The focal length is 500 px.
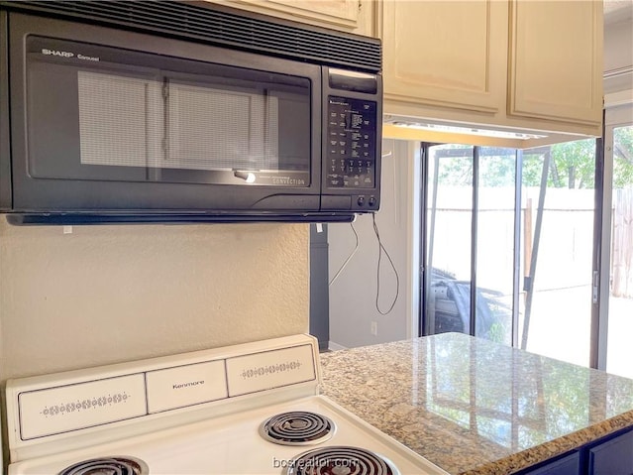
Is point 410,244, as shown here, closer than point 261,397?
No

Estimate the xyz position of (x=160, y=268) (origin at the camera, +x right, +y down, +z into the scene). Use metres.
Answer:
(-0.34, 0.07, 1.08)

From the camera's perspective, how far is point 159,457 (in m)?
0.91

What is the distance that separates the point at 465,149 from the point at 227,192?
10.3 ft

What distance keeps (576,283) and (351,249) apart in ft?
5.95

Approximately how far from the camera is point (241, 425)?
104cm

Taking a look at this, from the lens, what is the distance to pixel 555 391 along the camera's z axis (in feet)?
4.20

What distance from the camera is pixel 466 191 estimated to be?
3.70 meters

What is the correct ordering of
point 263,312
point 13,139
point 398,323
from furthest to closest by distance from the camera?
point 398,323
point 263,312
point 13,139

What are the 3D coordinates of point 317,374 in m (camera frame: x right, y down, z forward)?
(0.00, 0.33, 1.20)

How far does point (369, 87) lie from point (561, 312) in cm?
300

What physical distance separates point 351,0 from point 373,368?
3.21ft

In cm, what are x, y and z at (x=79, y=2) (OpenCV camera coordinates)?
(-35, -35, 74)

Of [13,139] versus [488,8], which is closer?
[13,139]

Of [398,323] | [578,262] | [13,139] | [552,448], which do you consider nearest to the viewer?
[13,139]

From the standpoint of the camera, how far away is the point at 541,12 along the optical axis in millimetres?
1402

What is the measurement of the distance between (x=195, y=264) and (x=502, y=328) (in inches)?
122

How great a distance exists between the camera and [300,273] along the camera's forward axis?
126cm

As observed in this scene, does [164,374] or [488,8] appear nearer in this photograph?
[164,374]

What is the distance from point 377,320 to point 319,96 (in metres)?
3.34

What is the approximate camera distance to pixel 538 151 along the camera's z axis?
3374 mm

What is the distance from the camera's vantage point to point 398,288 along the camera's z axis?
3862 millimetres

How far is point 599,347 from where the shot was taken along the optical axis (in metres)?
3.06
